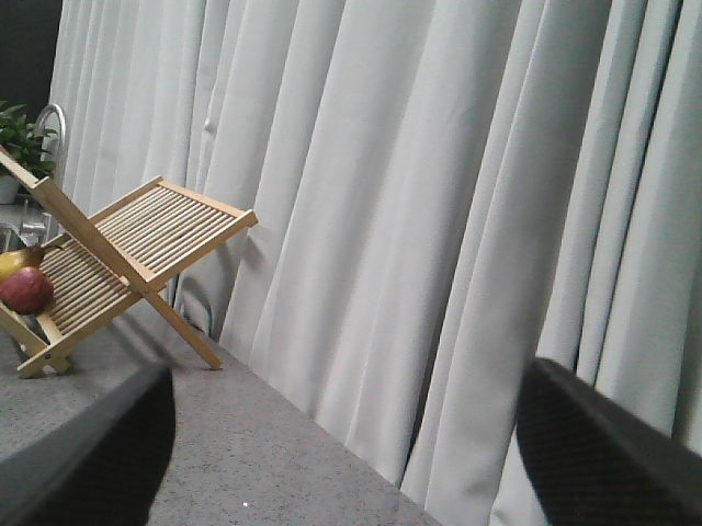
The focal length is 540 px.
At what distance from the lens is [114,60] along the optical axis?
1.593 m

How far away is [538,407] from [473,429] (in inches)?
20.77

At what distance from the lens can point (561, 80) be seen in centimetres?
56.5

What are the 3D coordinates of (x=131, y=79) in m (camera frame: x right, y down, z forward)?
(-0.617, -0.474, 1.492)

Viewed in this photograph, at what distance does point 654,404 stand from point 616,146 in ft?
0.771

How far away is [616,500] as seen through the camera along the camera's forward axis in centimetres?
8.2

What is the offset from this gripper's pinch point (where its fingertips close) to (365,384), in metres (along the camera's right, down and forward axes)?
(0.014, 0.149, 0.612)

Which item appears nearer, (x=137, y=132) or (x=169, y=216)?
(x=169, y=216)

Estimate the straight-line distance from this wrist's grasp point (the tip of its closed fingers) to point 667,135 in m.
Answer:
0.459

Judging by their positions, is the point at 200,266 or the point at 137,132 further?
the point at 137,132

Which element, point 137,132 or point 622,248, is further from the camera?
point 137,132

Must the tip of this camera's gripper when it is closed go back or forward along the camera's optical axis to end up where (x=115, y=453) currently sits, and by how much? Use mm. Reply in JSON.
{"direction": "back", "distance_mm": 29}

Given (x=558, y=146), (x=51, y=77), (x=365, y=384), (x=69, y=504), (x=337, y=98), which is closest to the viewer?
(x=69, y=504)

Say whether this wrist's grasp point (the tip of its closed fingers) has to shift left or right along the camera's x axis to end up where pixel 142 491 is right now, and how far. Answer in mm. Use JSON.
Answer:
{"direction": "left", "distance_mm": 39}

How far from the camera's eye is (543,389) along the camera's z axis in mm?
106

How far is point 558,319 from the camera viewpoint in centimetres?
52.1

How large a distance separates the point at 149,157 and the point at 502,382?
3.603ft

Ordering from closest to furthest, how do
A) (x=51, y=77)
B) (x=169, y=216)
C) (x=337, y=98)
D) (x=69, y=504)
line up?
1. (x=69, y=504)
2. (x=337, y=98)
3. (x=169, y=216)
4. (x=51, y=77)

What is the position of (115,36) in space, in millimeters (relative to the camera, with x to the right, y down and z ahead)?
(-701, -629, 1588)

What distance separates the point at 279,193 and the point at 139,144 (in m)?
0.704

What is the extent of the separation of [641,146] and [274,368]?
627 mm

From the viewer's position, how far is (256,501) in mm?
582

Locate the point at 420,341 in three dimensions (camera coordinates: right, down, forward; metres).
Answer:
(0.082, 0.113, 0.673)

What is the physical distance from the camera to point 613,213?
49.7cm

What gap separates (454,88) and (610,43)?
0.601 feet

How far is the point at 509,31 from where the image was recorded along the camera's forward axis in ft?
2.061

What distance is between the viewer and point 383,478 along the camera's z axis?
69.1cm
